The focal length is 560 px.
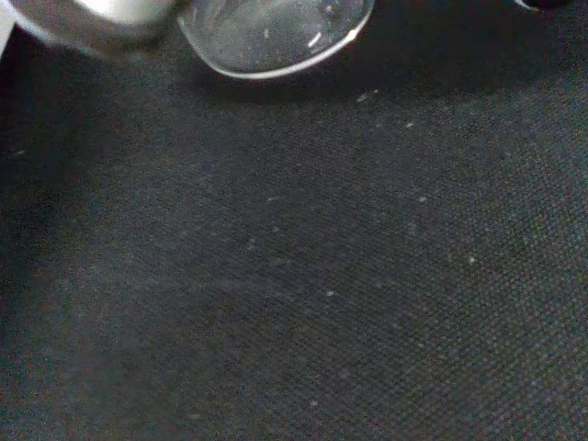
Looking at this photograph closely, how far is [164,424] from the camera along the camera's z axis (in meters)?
0.082

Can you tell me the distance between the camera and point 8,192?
5.14 inches

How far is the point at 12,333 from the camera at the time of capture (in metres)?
0.102

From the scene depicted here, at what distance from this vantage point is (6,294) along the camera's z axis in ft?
0.356

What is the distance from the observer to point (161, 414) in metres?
0.083

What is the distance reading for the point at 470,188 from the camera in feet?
0.312

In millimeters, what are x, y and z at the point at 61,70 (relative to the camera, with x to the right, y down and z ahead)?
(-68, -44, 163)

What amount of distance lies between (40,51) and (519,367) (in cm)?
16.3

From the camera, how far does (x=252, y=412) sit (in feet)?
0.260

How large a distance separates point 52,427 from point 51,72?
113mm

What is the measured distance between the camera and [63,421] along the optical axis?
8.7 centimetres

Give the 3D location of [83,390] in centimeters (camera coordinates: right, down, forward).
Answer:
(-3.4, 2.7, 9.0)

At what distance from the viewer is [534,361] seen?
7.4 centimetres

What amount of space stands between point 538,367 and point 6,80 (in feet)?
0.527

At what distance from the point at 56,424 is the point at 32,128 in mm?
87

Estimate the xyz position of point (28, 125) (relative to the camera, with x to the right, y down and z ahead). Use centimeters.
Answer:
(-7.0, -2.5, 14.8)
